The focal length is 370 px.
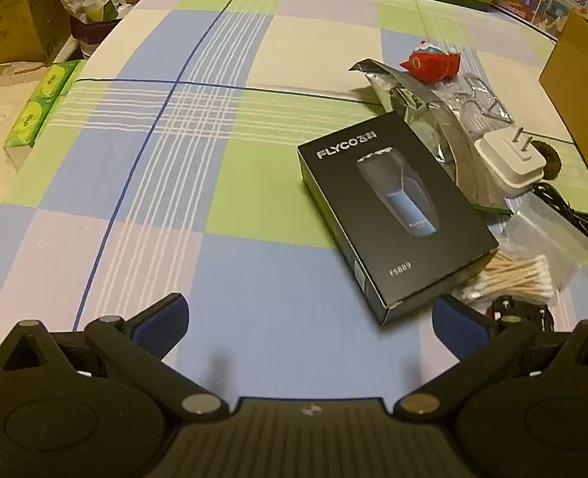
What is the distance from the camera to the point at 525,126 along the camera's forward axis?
1.174ft

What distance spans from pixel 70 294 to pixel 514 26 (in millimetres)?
765

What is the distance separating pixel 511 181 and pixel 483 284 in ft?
0.38

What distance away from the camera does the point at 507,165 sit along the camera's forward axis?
0.920 ft

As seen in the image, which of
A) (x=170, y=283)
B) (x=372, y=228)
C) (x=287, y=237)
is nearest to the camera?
(x=372, y=228)

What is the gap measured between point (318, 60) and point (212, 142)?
16.8 cm

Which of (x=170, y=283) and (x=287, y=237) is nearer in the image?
(x=170, y=283)

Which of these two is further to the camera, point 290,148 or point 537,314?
point 290,148

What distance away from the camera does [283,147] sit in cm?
30.4

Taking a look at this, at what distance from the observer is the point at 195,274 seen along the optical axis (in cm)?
23.7

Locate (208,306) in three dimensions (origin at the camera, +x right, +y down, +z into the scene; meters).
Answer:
(-0.053, 0.043, 0.226)

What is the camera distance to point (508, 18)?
0.54 meters

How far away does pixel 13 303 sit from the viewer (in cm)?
20.7

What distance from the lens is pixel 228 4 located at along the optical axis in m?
0.44

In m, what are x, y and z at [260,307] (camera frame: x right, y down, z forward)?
(-0.021, 0.042, 0.229)

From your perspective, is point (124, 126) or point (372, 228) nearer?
point (372, 228)

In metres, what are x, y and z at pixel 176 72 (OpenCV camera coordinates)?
(-0.126, -0.171, 0.350)

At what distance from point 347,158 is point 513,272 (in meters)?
0.14

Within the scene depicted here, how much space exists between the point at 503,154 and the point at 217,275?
0.844 feet

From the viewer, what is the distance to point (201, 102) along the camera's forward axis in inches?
12.91

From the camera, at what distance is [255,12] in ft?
1.42

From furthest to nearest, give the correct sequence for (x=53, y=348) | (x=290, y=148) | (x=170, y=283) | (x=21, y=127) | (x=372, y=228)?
(x=21, y=127)
(x=290, y=148)
(x=170, y=283)
(x=372, y=228)
(x=53, y=348)

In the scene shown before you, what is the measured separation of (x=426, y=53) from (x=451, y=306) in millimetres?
321
